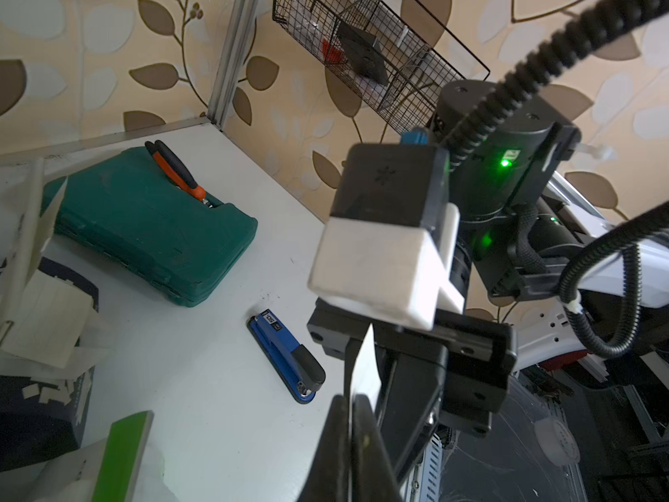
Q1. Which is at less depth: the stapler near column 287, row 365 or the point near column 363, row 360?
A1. the point near column 363, row 360

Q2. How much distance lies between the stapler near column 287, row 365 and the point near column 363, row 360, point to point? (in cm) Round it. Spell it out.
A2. thirty-nine centimetres

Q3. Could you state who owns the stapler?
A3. The photo does not indicate who owns the stapler.

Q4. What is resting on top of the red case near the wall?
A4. The case near the wall is green rather than red, and a pair of pliers with orange and black handles rests on it.

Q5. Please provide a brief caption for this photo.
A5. Robotic gripper above a cluttered white work surface

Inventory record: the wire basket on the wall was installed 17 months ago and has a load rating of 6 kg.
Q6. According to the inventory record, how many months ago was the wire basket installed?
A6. 17 months ago

